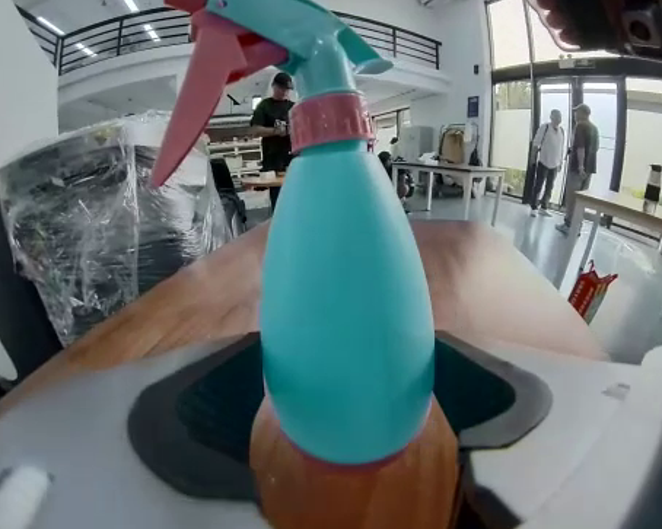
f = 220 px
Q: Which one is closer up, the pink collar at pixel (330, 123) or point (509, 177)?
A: The pink collar at pixel (330, 123).
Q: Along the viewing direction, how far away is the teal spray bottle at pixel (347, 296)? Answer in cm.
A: 6.1 centimetres.
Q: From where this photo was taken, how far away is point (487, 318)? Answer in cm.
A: 21.5 centimetres.
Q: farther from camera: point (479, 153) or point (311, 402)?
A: Point (479, 153).
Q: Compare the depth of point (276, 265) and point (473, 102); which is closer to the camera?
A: Point (276, 265).
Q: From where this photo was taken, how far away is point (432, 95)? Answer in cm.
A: 387.4 centimetres.
